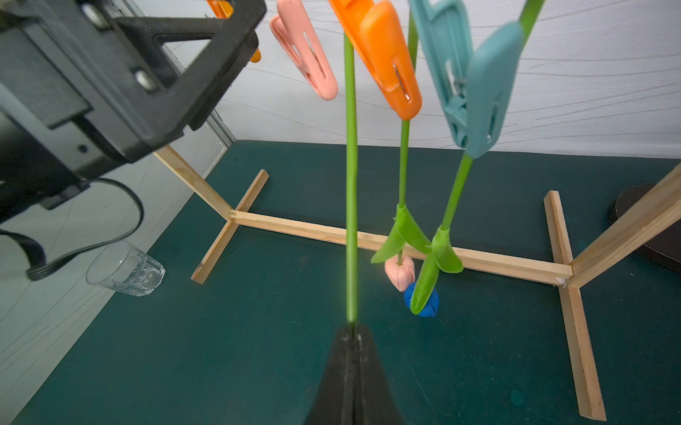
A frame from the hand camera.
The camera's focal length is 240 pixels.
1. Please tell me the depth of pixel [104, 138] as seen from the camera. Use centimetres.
9.5
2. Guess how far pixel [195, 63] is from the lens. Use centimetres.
10.7
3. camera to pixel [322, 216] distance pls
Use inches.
20.0
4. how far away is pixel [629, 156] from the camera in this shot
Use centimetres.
40.6
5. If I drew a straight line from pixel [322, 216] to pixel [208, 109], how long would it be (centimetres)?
38.3
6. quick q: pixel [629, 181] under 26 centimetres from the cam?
no
